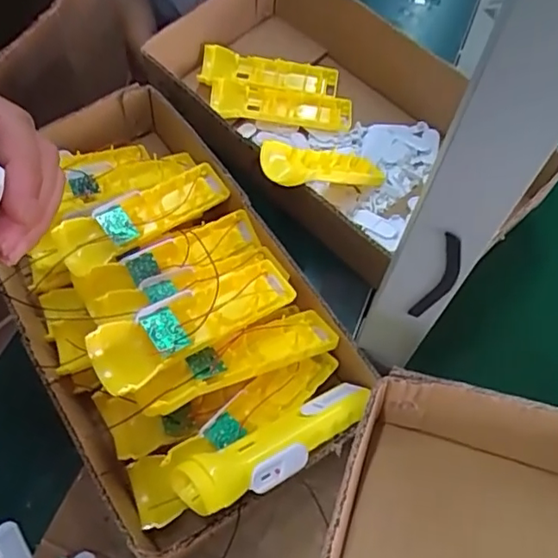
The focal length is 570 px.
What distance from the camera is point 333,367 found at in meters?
0.49

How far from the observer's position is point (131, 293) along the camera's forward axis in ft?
1.48

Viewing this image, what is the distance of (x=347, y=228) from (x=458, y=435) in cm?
20.4

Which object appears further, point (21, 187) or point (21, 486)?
point (21, 486)

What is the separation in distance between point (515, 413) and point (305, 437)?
5.53 inches

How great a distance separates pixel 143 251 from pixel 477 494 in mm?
306

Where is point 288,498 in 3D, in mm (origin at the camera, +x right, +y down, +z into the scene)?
(8, 179, 473)

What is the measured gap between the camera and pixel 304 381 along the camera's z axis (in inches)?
18.76

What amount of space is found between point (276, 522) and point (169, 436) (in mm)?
111

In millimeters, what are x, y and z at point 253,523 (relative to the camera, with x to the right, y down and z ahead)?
(-20, 196, 464)

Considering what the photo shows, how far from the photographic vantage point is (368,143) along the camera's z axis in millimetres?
654

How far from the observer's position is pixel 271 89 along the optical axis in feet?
2.12

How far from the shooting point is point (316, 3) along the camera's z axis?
0.62m

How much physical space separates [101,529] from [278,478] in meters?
0.17

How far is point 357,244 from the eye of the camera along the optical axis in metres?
0.52

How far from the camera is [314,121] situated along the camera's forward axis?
2.116ft

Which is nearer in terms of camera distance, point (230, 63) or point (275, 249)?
point (275, 249)

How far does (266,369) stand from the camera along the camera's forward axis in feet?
1.48

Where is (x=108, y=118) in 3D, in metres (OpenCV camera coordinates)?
(-0.180, -0.169, 0.595)

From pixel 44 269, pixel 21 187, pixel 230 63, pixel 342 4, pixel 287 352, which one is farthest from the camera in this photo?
pixel 230 63

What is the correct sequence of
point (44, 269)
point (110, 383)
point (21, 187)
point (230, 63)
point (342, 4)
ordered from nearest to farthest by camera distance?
point (21, 187) < point (110, 383) < point (44, 269) < point (342, 4) < point (230, 63)

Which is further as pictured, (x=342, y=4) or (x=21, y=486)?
(x=342, y=4)

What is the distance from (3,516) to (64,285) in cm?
19.7
